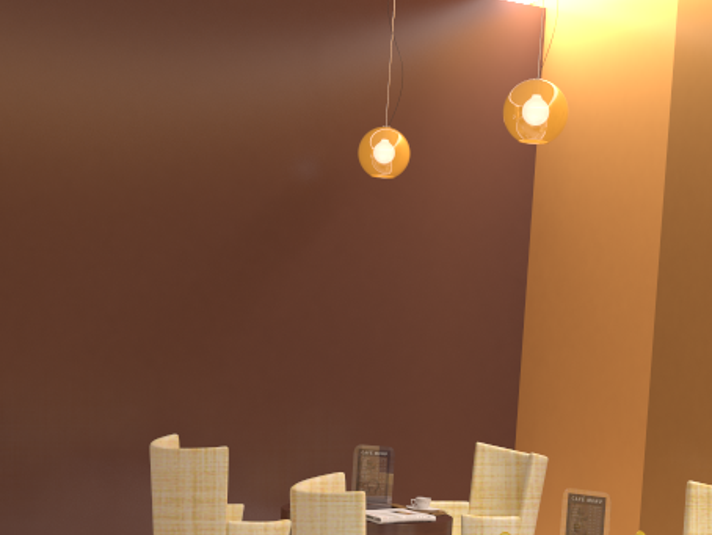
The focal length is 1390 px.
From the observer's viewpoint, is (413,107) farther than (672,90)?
Yes

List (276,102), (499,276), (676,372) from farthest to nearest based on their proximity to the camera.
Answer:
(499,276) → (276,102) → (676,372)

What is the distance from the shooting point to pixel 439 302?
882 centimetres

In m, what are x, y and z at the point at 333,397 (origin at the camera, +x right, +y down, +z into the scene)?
(-0.14, 0.80, 8.51)

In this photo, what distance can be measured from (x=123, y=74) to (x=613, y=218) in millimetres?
2911

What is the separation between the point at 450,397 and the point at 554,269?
1048mm

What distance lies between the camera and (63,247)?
25.4 ft

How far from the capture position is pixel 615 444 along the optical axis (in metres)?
7.87

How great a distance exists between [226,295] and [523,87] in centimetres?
261

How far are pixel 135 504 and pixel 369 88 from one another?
2880 mm

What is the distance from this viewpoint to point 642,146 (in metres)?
7.93

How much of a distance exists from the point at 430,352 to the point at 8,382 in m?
2.64

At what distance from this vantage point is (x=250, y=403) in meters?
8.27

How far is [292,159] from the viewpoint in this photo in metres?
8.44

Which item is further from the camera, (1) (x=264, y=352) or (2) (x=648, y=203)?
(1) (x=264, y=352)

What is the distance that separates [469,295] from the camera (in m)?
8.90

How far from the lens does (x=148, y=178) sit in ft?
26.3

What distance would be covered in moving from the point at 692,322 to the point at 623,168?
119 cm

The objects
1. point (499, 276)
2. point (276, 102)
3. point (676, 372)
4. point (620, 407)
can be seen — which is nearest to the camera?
point (676, 372)

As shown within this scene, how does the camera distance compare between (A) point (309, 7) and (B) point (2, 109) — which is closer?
(B) point (2, 109)

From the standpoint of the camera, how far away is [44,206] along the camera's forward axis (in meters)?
7.68

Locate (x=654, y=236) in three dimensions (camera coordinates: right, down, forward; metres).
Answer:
(1.67, -0.18, 7.72)

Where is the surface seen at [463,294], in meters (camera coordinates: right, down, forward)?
(0.69, 0.17, 8.89)
